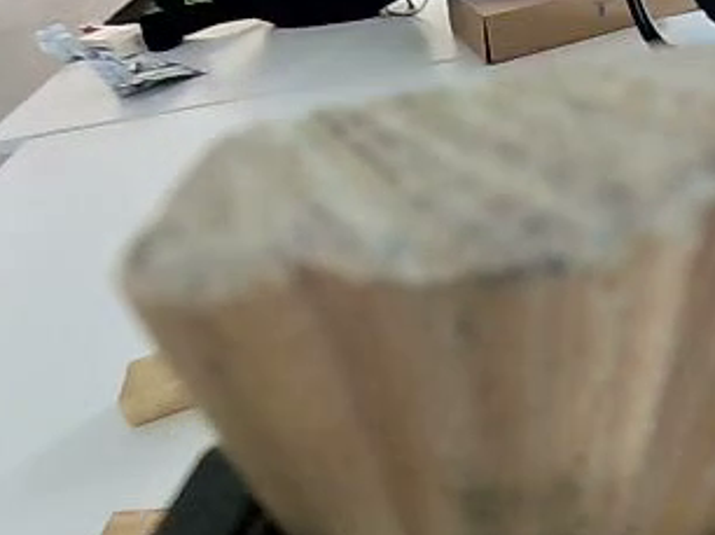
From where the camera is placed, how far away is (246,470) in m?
0.06

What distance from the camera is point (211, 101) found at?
0.77 m

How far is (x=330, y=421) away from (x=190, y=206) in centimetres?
1.9

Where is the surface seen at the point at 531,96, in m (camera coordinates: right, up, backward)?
(0.014, 0.013, -0.056)

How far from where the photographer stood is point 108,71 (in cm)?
85.6

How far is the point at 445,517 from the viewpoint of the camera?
5.7 cm

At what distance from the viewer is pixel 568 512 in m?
0.06

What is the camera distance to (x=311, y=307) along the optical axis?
0.165ft

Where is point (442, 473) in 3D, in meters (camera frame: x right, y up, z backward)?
(0.007, -0.016, -0.055)

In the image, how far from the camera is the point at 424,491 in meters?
0.06

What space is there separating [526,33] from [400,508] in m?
0.67

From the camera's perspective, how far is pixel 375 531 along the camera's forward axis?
0.06 m

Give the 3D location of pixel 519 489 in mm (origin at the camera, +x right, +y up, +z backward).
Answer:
(13, -18, -54)

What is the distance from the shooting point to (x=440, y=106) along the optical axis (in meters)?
0.06
